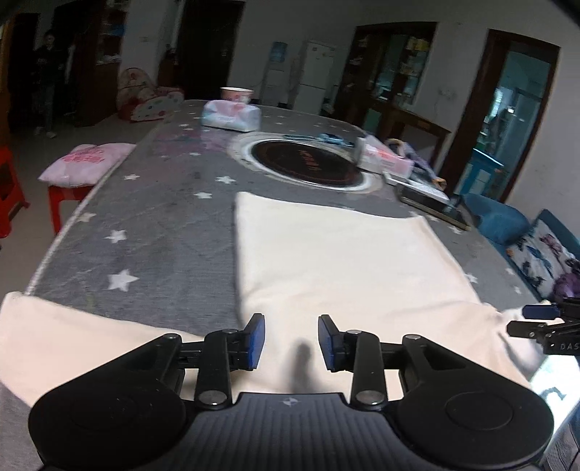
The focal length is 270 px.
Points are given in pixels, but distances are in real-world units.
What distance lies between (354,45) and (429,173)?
4769mm

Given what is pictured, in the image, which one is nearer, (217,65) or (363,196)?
(363,196)

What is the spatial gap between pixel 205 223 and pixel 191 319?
0.405ft

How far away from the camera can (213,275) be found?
0.221 meters

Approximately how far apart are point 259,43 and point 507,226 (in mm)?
4466

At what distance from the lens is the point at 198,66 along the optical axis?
3457 mm

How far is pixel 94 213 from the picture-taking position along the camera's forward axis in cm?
24.6

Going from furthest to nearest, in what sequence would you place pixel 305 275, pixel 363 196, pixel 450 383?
pixel 363 196, pixel 305 275, pixel 450 383

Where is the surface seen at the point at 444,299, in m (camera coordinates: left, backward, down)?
(-0.167, -0.258, 0.049)

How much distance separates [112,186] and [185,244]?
0.169 m

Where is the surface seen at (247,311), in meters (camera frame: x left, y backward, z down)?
(0.032, -0.191, 0.041)

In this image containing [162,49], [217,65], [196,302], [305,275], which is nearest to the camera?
[196,302]

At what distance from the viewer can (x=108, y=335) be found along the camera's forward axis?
14.5 cm

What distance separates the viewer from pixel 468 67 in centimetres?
171.7

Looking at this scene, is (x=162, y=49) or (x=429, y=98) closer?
(x=429, y=98)

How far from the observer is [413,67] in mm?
2561

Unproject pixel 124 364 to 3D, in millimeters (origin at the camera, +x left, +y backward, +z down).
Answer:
(53, -68, 35)

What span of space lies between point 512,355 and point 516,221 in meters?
1.523

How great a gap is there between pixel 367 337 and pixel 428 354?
2.5cm

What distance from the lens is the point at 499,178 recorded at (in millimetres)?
2703

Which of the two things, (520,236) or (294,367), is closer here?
(294,367)

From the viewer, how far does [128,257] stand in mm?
211

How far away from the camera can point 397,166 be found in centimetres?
52.5
